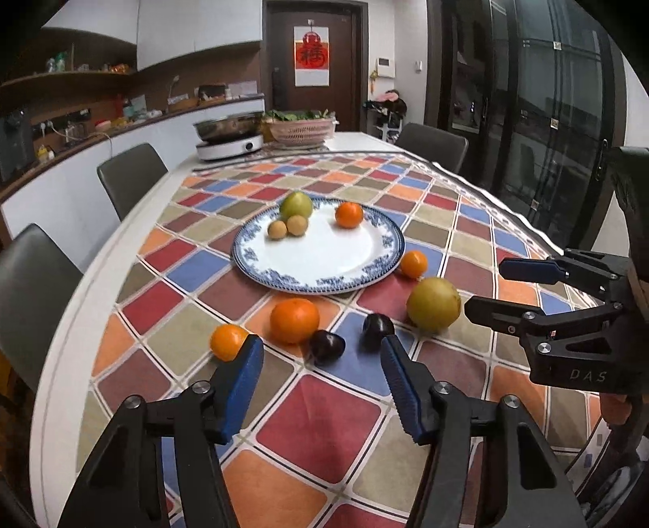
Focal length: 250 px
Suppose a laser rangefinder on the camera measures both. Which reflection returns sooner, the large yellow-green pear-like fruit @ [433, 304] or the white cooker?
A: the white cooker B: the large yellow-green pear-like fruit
B
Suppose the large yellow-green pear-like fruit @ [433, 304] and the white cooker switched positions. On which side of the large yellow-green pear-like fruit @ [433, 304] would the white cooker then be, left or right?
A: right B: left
A
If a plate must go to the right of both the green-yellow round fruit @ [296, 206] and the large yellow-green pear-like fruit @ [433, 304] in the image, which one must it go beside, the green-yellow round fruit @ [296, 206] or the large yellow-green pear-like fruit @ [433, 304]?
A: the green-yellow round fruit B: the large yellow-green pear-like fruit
B
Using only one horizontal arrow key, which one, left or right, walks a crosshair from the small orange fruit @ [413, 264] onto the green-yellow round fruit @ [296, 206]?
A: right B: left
B
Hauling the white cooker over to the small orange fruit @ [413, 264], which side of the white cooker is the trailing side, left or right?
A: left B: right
A
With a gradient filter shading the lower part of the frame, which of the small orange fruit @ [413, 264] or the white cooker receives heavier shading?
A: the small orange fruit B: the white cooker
A
